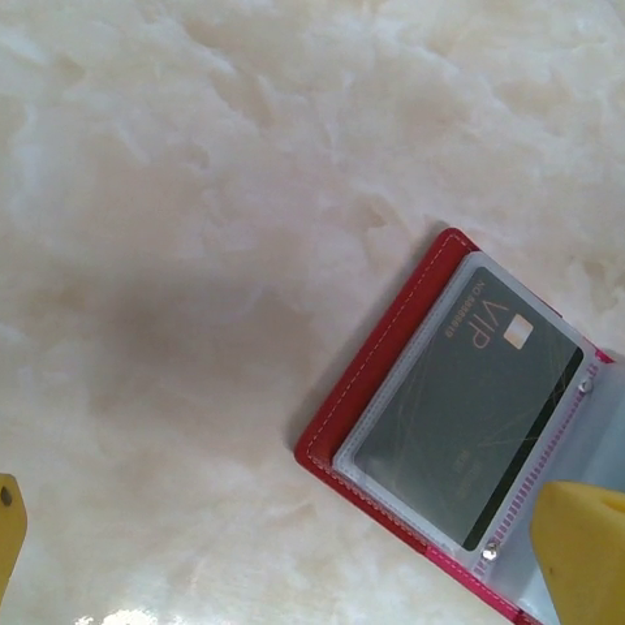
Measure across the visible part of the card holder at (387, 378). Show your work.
Real size ≈ 9.9 cm
Edges: (429, 558), (591, 342)
Size in the image = √((591 - 429)² + (558 - 342)²) = 270 px
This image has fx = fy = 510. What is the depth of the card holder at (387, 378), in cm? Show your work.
Depth = focal length × real size / size in the image = 510 × 9.9 / 270 = 18.7 cm
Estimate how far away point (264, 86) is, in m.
0.194
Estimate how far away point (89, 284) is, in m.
0.173
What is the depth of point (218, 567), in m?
0.168
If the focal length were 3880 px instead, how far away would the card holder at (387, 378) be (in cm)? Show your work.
Depth = focal length × real size / size in the image = 3880 × 9.9 / 270 = 142.3 cm
